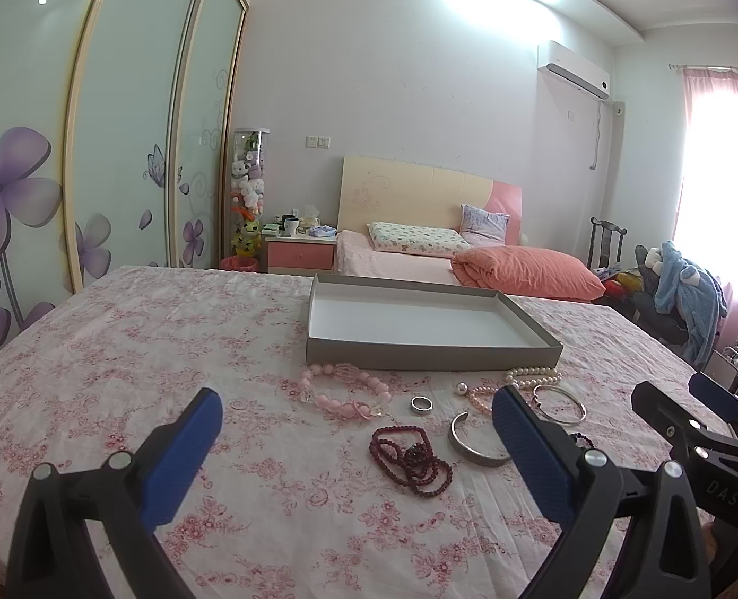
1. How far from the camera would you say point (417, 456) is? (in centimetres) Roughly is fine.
23
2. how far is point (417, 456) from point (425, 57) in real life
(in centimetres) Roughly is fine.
267
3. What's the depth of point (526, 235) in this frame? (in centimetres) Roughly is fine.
265
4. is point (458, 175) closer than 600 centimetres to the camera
Yes
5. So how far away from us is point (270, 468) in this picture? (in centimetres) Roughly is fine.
21
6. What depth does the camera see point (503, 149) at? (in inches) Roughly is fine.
92
